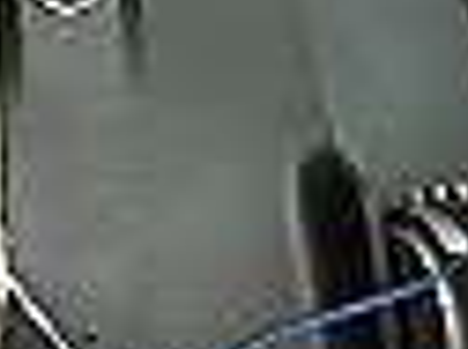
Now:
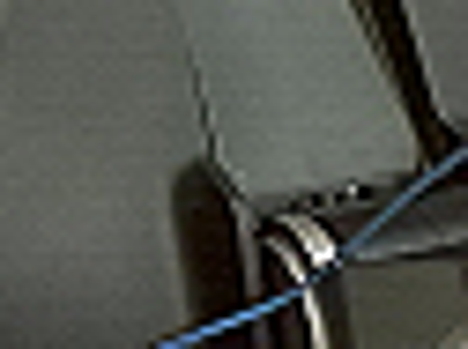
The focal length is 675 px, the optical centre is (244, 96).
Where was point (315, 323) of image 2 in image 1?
[449, 311]
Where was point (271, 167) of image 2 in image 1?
[387, 154]
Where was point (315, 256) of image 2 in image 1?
[448, 248]
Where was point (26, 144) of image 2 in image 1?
[163, 128]
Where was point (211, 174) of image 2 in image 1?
[338, 165]
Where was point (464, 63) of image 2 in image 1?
out of view
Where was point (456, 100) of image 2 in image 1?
out of view
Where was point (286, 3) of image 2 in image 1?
out of view
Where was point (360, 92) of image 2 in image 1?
out of view
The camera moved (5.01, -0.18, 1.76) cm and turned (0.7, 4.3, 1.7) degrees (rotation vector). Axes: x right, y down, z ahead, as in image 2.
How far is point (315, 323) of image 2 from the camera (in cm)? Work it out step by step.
Same point in image 1: (449, 311)
Lens distortion: small
With the camera's turn undone = (449, 311) rotated by (-0.7, -4.3, -1.7) degrees = (402, 310)
Disparity in x = 402 - 315 = 87 px
Pixels from centre = 402 - 244 = 158 px
Depth = (focal length × move right - pixels from centre × move ahead) / disparity = (675 × 5.01 - 158 × 1.76) / 87 = (3381.75 - 278.08) / 87 = 3103.67 / 87 = 35.7 cm
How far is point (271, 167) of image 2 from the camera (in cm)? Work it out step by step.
Same point in image 1: (387, 154)
Lens distortion: small
With the camera's turn undone = (387, 154) rotated by (-0.7, -4.3, -1.7) degrees = (337, 158)
Disparity in x = 337 - 271 = 66 px
Pixels from centre = 337 - 244 = 93 px
Depth = (focal length × move right - pixels from centre × move ahead) / disparity = (675 × 5.01 - 93 × 1.76) / 66 = (3381.75 - 163.68) / 66 = 3218.07 / 66 = 48.8 cm
